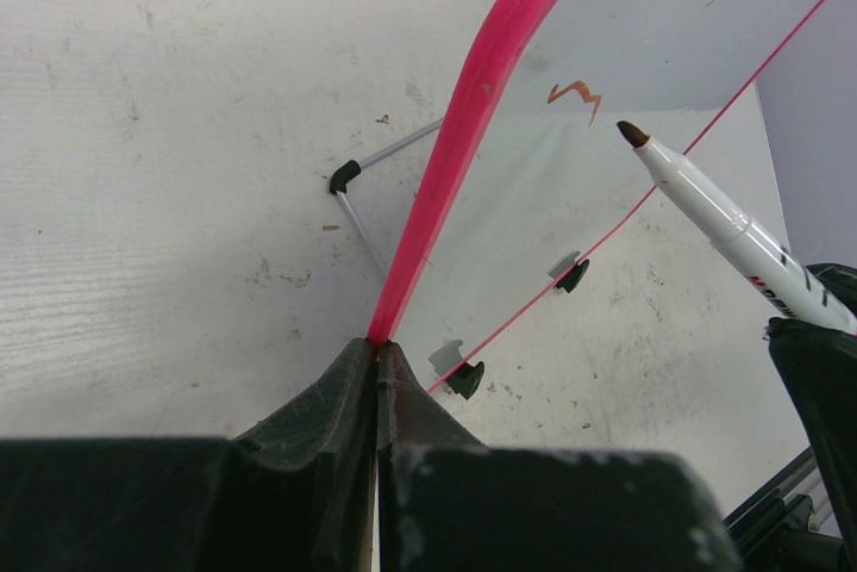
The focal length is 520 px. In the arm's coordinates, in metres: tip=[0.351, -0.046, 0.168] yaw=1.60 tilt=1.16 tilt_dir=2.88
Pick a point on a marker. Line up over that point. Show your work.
Marker: at (752, 250)
Going straight down, the gripper lands at: (225, 366)
Offset right in the picture ≈ 0.048 m
Offset up in the picture ≈ 0.020 m
Picture right, in the arm's axes = (cos(yaw), sin(yaw)) = (cos(1.60), sin(1.60)) = (-0.029, 1.000)
Picture up, in the arm's axes = (-sin(yaw), cos(yaw)) = (-1.000, -0.029)
Move = offset right × picture right + offset up × picture up = 0.048 × (-0.029, 1.000) + 0.020 × (-1.000, -0.029) = (-0.021, 0.047) m
New position = tip + move = (0.351, -0.046) + (-0.021, 0.047) = (0.330, 0.001) m
Length of the move = √((-0.021)² + 0.047²) = 0.051 m
Lined up before the move (within 0.02 m)? 0.051 ≥ 0.02, so no
